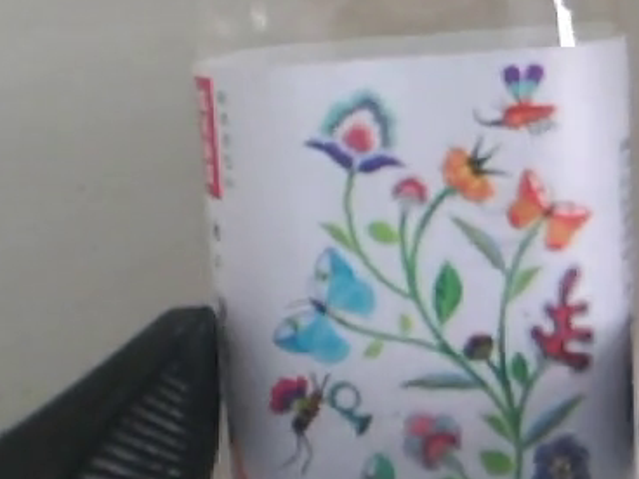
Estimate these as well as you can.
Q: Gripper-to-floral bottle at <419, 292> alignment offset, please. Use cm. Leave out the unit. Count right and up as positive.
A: -0.3, 1.6
